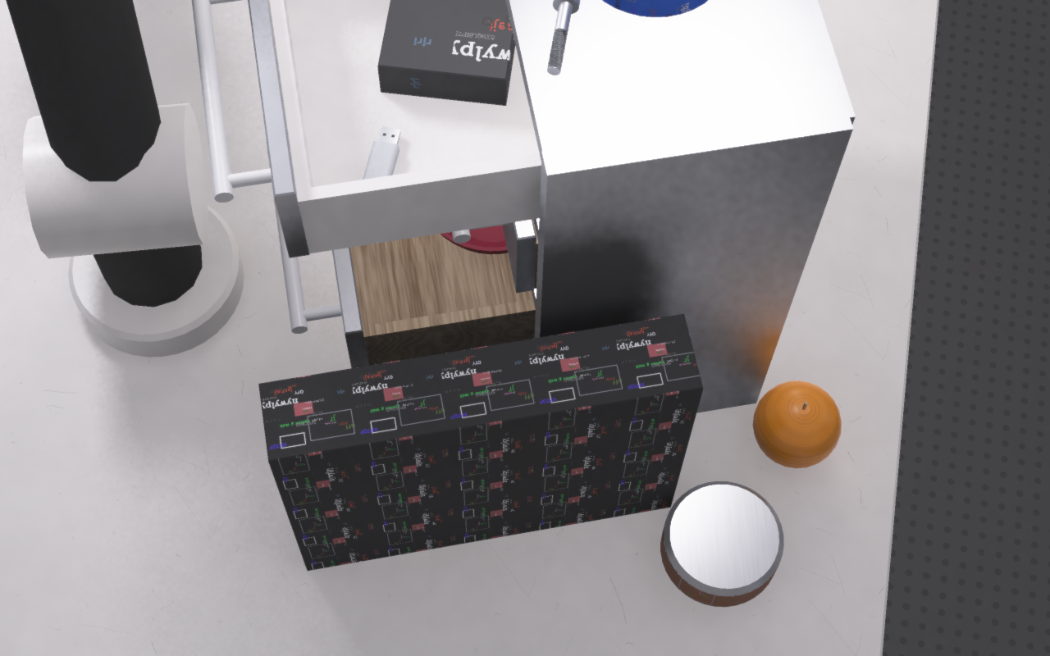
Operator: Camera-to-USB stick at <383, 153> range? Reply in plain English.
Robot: 96.4 centimeters.
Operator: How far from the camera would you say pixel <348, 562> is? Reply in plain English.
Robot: Around 115.8 centimeters.
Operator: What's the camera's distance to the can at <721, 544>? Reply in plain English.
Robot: 113.5 centimeters, roughly.
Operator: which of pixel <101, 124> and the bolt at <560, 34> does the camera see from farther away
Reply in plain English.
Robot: pixel <101, 124>
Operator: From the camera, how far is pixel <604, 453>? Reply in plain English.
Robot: It's roughly 105.9 centimeters from the lens.
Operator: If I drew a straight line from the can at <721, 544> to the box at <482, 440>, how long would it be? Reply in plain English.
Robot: Around 22.8 centimeters, point to point.
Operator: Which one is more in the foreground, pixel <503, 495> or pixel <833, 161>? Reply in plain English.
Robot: Pixel <833, 161>, I think.
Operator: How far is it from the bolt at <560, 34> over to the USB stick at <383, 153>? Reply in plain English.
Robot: Best guess: 13.8 centimeters.
